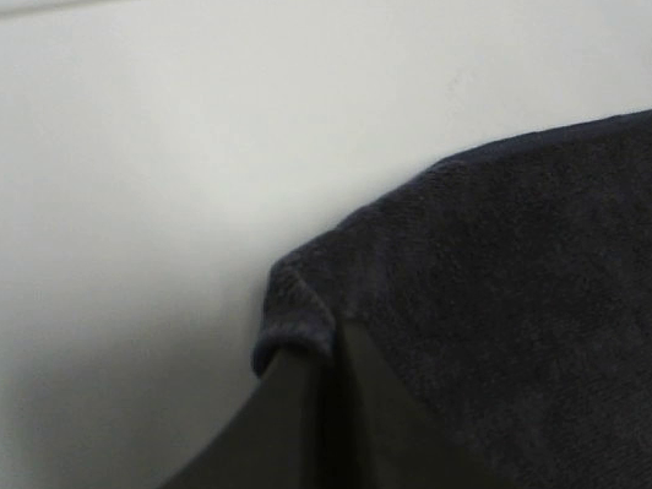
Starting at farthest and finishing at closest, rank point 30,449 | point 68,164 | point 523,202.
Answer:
point 523,202, point 68,164, point 30,449

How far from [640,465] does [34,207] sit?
17.8 centimetres

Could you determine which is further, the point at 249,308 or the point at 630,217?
the point at 630,217

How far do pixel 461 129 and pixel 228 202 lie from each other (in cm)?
9.1

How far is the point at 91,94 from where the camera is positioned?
17.1 cm

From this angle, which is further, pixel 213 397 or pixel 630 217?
pixel 630 217

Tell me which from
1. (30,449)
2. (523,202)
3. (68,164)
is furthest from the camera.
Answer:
(523,202)

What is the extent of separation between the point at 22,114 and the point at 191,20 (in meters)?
0.06

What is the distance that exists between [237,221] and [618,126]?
0.512 ft

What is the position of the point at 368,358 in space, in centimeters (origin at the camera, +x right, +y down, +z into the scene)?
(0.7, 1.9, 10.0)

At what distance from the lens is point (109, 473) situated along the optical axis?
0.14 meters

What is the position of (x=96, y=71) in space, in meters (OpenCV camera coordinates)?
(-0.067, -0.050, 0.174)

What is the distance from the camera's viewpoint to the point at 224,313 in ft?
0.52

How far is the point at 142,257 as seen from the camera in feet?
0.52

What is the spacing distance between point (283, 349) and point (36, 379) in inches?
2.73

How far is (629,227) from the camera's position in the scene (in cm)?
21.1

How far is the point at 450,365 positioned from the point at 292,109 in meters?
0.09

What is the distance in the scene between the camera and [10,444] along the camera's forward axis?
5.23 inches

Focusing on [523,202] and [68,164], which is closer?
[68,164]

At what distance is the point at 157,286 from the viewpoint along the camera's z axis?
0.16m

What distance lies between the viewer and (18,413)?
0.14 meters

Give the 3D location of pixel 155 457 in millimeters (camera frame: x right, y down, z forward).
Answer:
(-39, 48, 141)

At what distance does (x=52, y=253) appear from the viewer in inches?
5.92
